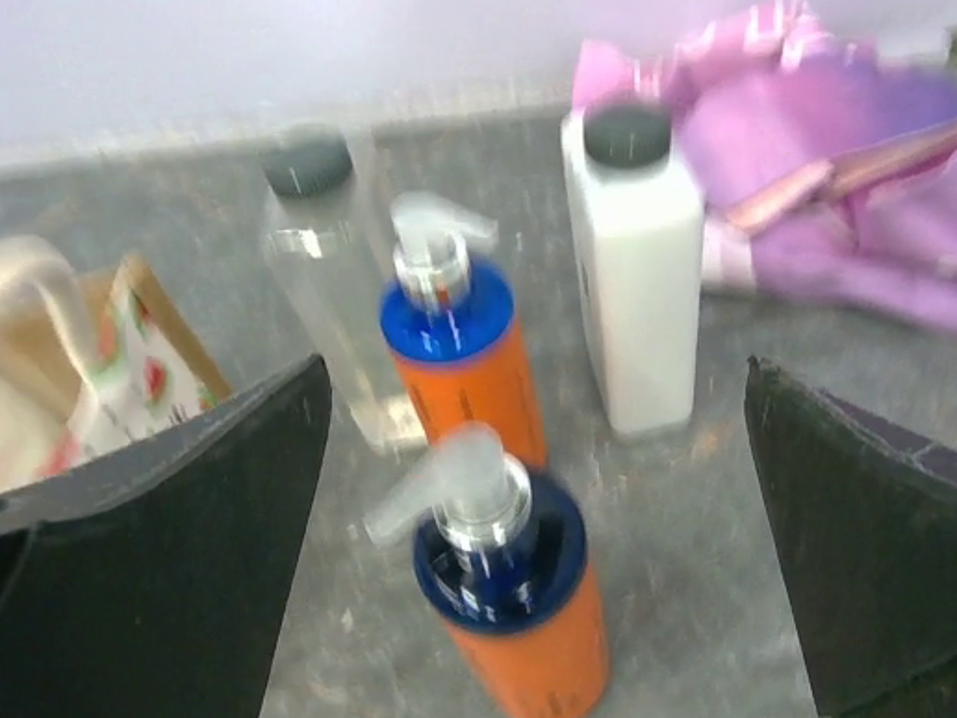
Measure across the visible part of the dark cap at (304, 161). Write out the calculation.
Actual span ≈ 3.4 cm
Edges: (266, 174), (345, 148)
Span in the image = √((345 − 266)² + (174 − 148)²) = 83 px
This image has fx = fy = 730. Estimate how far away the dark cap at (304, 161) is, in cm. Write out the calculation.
Distance = focal length × actual span / span in the image = 730 × 3.4 / 83 = 29.9 cm
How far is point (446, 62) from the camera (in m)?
0.601
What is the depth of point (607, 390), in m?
0.373
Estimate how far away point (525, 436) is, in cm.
34.0
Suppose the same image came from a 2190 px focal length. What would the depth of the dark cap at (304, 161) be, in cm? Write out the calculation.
Distance = focal length × actual span / span in the image = 2190 × 3.4 / 83 = 89.7 cm
